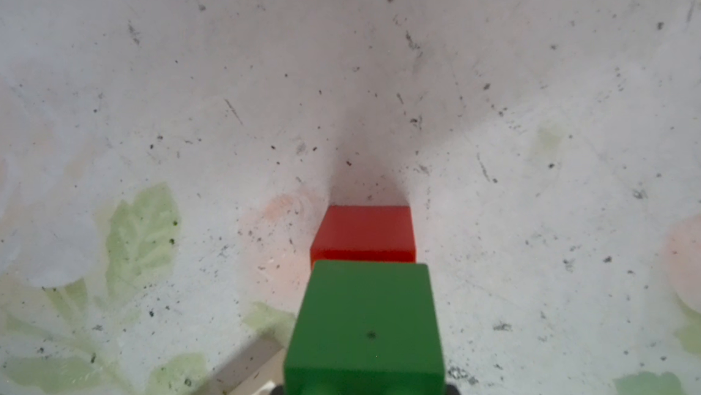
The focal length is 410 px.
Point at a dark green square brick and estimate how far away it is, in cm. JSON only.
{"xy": [366, 368], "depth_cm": 7.9}
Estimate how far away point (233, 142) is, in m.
0.156
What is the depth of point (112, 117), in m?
0.157
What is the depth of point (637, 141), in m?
0.146
